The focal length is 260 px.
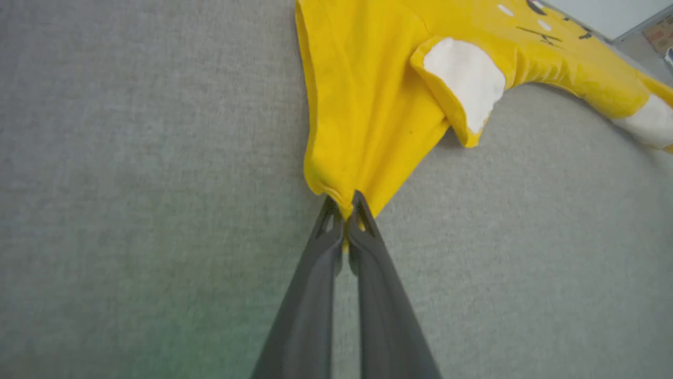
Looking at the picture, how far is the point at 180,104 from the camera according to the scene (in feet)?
0.361

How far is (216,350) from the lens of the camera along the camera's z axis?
0.092 meters

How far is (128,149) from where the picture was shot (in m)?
0.099

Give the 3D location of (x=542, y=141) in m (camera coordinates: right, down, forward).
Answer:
(0.160, -0.030, 0.192)

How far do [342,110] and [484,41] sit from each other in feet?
0.433

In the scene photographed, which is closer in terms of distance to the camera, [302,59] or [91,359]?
[91,359]

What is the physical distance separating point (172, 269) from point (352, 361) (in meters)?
0.080

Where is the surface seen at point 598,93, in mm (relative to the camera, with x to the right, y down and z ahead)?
(248, -82, 230)

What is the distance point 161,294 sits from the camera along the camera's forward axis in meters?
0.090

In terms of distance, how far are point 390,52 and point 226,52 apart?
0.295 ft

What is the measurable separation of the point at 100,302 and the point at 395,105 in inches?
6.04

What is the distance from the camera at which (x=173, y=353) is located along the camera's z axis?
8.7 centimetres

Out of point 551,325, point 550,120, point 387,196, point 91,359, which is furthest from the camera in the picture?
point 550,120

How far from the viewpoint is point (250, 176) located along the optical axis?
11.1 centimetres

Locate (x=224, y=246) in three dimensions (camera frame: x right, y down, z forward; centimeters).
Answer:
(-4.3, 2.6, 10.1)

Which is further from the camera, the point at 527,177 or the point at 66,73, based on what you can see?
the point at 527,177

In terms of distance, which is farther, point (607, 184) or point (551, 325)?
point (607, 184)

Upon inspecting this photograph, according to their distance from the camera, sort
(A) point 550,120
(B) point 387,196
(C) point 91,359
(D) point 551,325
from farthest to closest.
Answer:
1. (A) point 550,120
2. (D) point 551,325
3. (B) point 387,196
4. (C) point 91,359

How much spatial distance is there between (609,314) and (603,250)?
47 millimetres

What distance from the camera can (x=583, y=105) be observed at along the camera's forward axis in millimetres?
239

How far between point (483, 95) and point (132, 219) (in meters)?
0.195

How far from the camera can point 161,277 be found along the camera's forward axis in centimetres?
9.2

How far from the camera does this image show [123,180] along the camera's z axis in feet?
0.315
